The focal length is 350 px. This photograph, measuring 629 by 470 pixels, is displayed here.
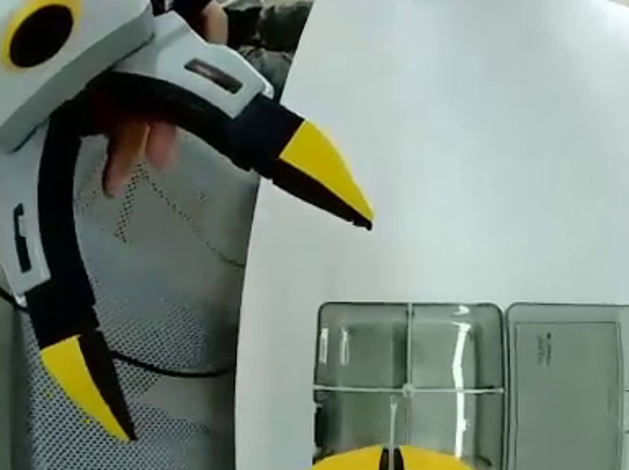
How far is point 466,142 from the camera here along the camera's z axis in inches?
11.62

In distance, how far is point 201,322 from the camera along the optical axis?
0.28m

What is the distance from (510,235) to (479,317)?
91 mm

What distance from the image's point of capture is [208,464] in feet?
0.79

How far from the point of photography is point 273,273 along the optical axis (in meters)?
0.29

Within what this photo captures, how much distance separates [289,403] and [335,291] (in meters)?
0.10

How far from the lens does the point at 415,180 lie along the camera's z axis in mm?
290

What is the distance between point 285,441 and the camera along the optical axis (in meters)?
0.23

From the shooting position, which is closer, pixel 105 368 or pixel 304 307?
pixel 105 368

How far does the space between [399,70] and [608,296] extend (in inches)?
12.50

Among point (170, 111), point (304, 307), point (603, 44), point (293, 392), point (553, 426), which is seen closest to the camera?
point (170, 111)

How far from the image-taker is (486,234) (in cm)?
25.4

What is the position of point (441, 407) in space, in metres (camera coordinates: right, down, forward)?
(0.087, 0.120, 0.207)

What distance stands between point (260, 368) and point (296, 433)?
0.06 meters

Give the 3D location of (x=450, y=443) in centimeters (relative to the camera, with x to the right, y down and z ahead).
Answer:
(9.1, 14.4, 19.4)

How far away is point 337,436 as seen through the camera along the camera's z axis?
0.22 meters

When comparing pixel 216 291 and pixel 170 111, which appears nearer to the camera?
pixel 170 111

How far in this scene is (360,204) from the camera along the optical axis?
0.442 ft

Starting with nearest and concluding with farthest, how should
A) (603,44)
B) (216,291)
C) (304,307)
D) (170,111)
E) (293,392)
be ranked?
(170,111) < (293,392) < (304,307) < (216,291) < (603,44)

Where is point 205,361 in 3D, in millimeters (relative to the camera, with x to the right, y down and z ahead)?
(-98, 104, 272)

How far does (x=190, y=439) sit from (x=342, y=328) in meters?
0.16

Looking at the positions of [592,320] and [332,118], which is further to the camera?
[332,118]

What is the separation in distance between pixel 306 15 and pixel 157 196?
914mm
